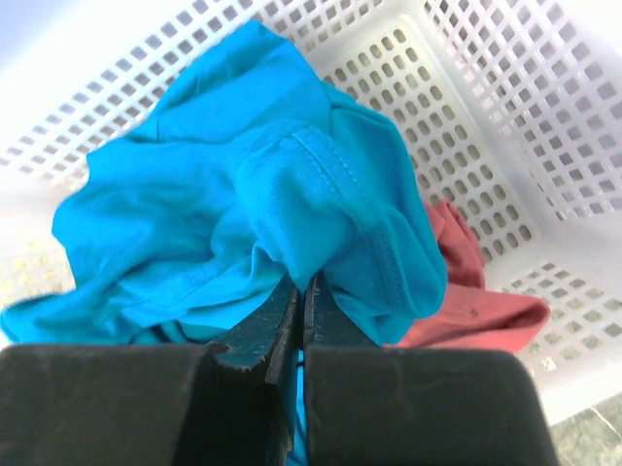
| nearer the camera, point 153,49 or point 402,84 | Point 153,49. |
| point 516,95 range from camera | 22.0 centimetres. |
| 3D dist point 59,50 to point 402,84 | 20.0 centimetres. |
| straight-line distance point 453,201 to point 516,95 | 7.4 centimetres. |
